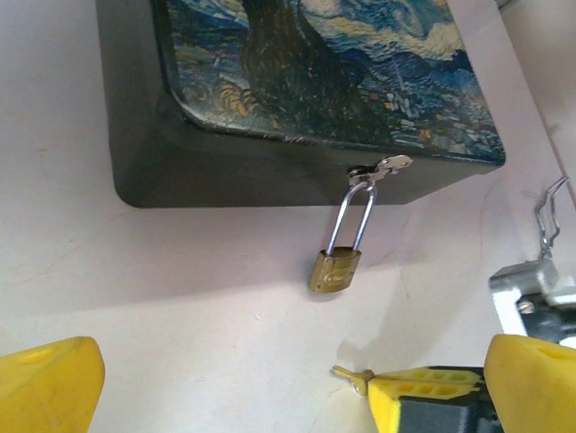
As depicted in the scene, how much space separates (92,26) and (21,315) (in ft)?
0.515

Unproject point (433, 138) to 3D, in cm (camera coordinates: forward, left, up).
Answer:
(21.6, -8.2, 4.4)

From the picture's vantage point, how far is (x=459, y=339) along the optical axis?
1.021ft

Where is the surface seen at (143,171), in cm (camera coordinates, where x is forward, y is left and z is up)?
(16.3, 6.2, 1.9)

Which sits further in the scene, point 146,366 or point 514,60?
point 514,60

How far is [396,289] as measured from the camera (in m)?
0.286

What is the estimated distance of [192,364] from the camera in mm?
186

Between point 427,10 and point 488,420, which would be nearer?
point 488,420

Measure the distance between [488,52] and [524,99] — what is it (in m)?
0.099

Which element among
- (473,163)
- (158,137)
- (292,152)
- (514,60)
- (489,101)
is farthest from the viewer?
(514,60)

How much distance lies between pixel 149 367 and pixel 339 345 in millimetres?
116

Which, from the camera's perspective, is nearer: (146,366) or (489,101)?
(146,366)

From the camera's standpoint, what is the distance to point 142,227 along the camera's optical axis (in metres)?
0.193

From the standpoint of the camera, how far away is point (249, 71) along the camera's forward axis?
0.149 m

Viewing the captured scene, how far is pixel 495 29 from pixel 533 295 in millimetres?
638

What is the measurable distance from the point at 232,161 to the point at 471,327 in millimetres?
272

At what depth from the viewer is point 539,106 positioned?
0.694 metres

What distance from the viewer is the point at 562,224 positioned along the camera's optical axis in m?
0.523

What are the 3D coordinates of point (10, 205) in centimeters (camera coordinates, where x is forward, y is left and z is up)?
(16.3, 12.0, 0.5)

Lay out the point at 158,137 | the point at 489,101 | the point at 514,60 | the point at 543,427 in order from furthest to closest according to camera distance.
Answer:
1. the point at 514,60
2. the point at 489,101
3. the point at 158,137
4. the point at 543,427

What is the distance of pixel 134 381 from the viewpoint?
170 mm

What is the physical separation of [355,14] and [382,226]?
0.155 meters

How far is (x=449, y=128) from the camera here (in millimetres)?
232
